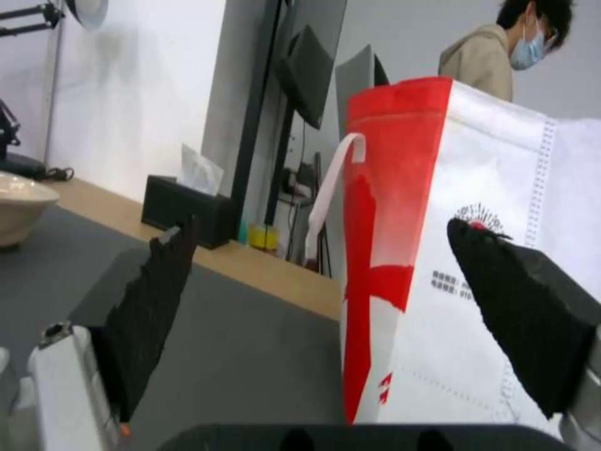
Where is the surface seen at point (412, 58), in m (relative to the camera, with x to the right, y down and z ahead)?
(0.987, -1.131, 2.690)

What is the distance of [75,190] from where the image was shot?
843 mm

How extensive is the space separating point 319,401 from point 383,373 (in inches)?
5.95

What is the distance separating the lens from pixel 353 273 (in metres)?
0.295

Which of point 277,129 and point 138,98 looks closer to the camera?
point 138,98

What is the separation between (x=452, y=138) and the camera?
24.5cm

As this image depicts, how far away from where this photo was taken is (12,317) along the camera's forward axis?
0.342 m

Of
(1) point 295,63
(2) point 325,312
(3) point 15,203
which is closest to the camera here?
(3) point 15,203

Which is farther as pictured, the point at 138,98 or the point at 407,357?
the point at 138,98

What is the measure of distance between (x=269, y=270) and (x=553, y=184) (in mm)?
594

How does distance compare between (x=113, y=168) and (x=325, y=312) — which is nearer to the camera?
(x=325, y=312)

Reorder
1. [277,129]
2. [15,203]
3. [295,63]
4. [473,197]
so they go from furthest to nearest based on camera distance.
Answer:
[277,129] > [295,63] > [15,203] > [473,197]

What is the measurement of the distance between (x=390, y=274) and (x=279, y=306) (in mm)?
355

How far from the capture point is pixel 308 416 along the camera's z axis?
1.131 ft

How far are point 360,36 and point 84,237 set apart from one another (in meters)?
2.741

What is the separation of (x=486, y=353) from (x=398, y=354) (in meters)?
0.069

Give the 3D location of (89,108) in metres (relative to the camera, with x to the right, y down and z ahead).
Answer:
(-0.686, -0.286, 0.963)

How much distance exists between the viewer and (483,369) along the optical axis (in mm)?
240

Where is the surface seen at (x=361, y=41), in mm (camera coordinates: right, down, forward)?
(549, -1281, 2774)

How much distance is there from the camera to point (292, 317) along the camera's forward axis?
1.834ft

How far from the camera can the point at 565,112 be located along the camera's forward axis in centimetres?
245.9

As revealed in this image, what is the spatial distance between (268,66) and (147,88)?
0.387m

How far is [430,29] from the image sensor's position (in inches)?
104.38
